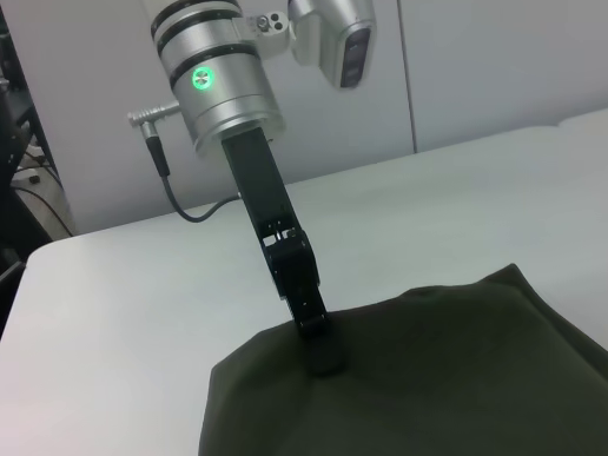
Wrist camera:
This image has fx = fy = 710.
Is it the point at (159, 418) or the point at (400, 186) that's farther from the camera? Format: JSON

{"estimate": "point at (400, 186)"}

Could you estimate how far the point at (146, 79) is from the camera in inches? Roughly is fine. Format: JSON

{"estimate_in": 30}

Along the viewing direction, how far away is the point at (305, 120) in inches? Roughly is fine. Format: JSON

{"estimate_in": 32}

